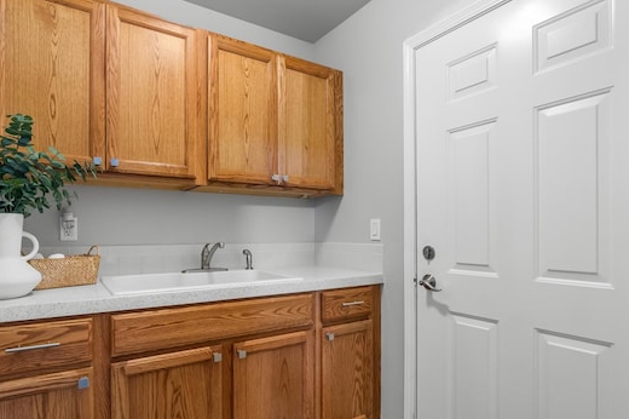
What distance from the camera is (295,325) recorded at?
176 centimetres

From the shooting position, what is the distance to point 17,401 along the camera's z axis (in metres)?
1.16

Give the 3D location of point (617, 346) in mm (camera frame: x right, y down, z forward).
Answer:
(948, 432, 1240)

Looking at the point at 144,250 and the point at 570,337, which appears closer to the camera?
the point at 570,337

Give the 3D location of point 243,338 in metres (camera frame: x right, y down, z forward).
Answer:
(-0.30, 0.55, 1.61)

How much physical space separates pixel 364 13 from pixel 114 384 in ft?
7.32

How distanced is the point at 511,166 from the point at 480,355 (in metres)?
0.79

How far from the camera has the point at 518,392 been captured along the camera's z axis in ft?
4.87

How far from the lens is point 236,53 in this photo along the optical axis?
1.99 m

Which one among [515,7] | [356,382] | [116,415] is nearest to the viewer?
[116,415]

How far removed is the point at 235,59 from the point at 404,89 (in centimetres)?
88

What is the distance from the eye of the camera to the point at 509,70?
5.09ft

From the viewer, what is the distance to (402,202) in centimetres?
199

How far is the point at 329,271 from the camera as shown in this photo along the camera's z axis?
2212 mm

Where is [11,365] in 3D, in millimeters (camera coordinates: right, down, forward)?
(-960, 492, 1149)

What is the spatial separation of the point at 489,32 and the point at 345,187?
1091mm

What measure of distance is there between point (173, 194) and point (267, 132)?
0.63 metres

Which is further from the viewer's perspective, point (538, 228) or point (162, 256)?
point (162, 256)

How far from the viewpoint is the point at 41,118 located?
1.48 m

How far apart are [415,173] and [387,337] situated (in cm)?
87

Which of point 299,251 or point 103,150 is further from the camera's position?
point 299,251

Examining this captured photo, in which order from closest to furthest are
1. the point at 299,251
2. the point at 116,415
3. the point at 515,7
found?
the point at 116,415, the point at 515,7, the point at 299,251

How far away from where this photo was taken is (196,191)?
84.9 inches
